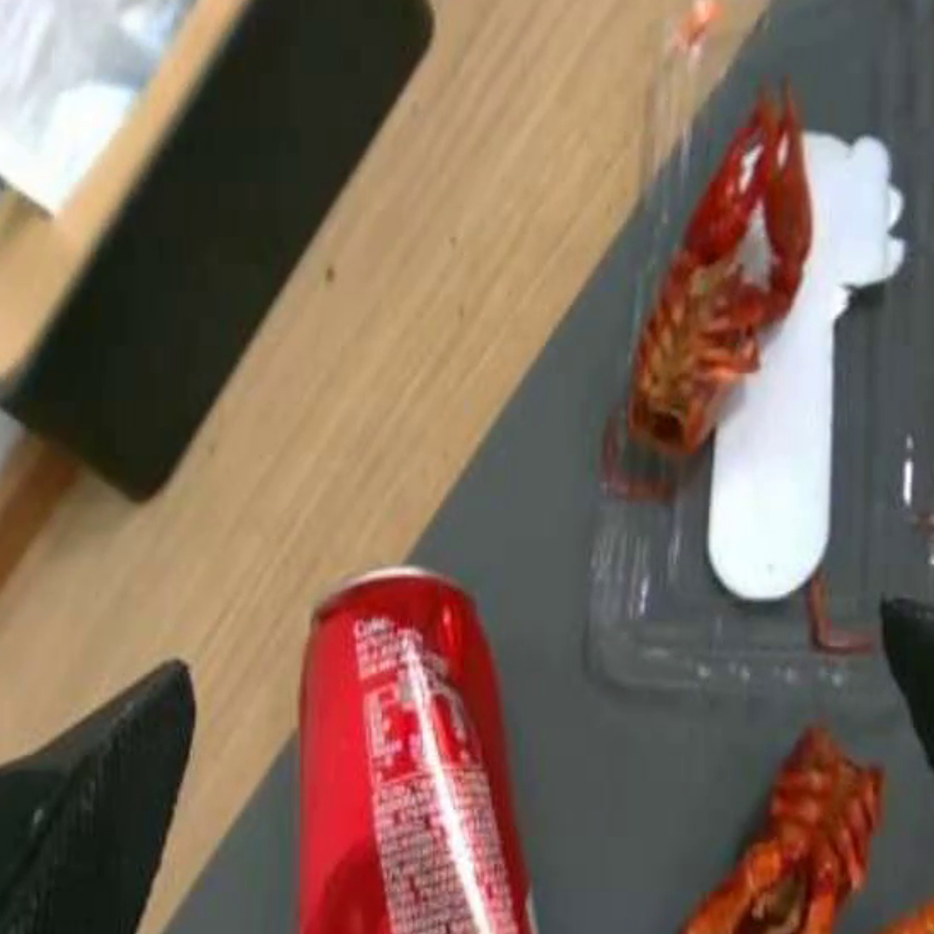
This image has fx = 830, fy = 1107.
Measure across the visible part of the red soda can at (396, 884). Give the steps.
Actual size ≈ 6.6 cm
Edge pixels: (299, 895), (524, 870)
Apparent size = √((524 − 299)² + (895 − 870)²) = 226 px
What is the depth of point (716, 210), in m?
0.271
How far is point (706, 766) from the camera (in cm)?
23.8
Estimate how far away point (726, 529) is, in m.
0.250
